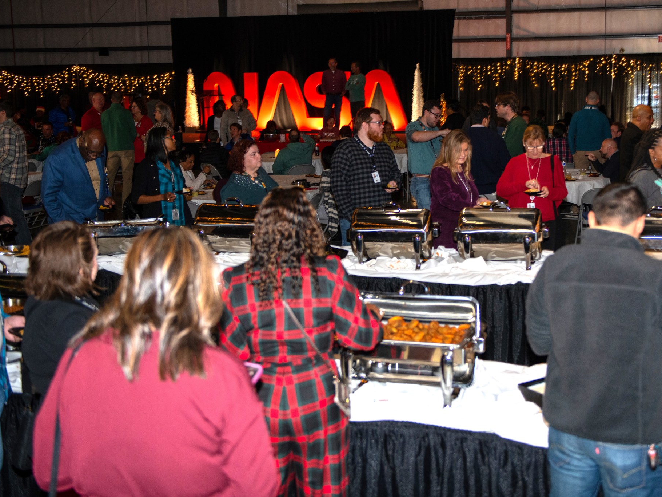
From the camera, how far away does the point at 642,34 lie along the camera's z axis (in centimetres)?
1236

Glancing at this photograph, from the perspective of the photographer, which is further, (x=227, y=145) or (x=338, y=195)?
(x=227, y=145)

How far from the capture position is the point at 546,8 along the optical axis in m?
12.5

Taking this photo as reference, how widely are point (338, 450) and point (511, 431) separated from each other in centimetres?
55

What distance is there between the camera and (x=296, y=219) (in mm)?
1655

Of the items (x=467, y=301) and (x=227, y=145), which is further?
(x=227, y=145)

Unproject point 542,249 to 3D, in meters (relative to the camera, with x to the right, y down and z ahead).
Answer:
(1.19, 0.00, 3.75)

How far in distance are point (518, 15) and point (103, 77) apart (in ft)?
28.7

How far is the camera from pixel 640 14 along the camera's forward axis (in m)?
12.3

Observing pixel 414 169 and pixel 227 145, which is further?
pixel 227 145

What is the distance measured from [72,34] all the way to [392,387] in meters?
14.4

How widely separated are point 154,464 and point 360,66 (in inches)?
458

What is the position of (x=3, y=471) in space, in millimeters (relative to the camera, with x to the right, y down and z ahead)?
(-1127, 766, 2278)

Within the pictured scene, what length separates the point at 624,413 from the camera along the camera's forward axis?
149 centimetres

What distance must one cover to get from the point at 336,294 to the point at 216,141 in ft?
19.0

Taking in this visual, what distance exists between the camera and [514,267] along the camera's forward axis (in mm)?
3203

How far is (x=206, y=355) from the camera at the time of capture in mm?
1083

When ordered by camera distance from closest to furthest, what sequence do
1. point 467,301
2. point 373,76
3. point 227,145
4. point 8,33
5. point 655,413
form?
point 655,413 < point 467,301 < point 227,145 < point 373,76 < point 8,33

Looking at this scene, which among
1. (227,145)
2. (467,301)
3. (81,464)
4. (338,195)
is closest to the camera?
(81,464)

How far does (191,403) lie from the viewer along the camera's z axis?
3.43ft

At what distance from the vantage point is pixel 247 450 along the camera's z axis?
1076mm

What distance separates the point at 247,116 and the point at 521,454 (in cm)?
760

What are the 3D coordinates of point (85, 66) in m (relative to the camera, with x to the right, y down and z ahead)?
(-5.28, -3.93, 14.29)
